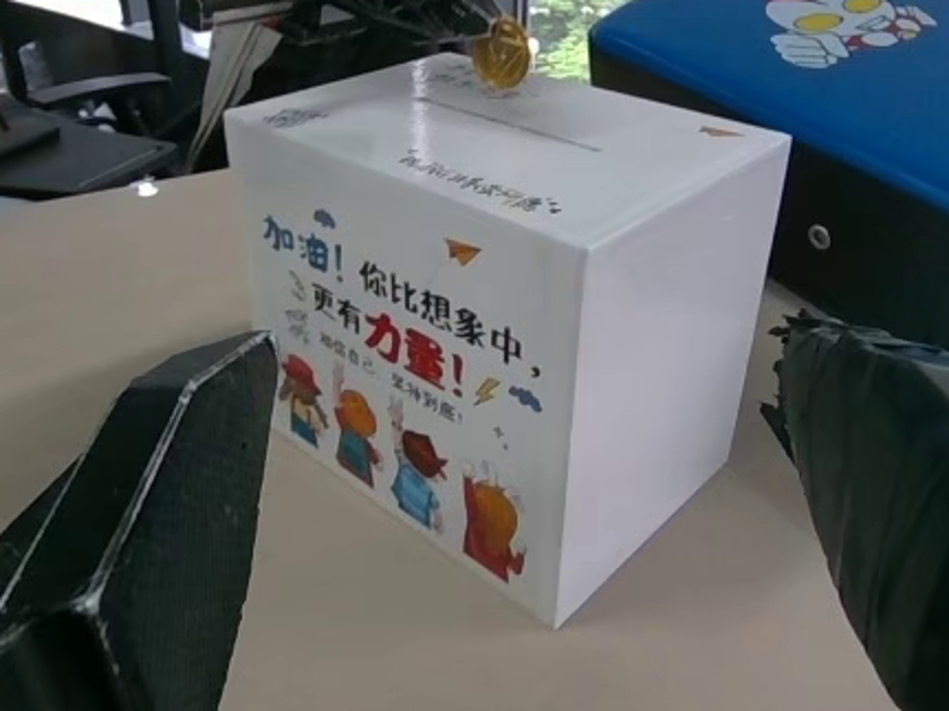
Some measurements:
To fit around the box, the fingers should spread 0.20 meters.
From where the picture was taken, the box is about 0.26 meters away.
